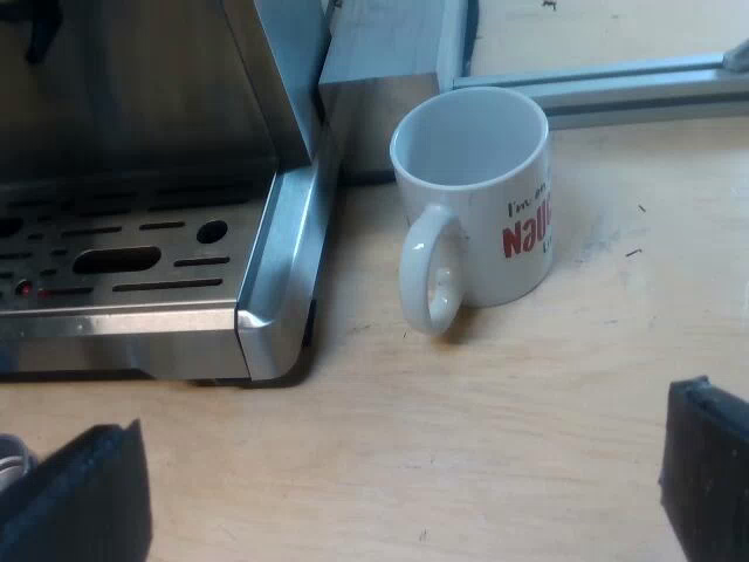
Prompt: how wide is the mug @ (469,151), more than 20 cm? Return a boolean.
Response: false

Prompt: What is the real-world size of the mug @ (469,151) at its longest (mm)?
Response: roughly 120 mm

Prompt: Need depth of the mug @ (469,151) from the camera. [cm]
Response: roughly 41.4 cm

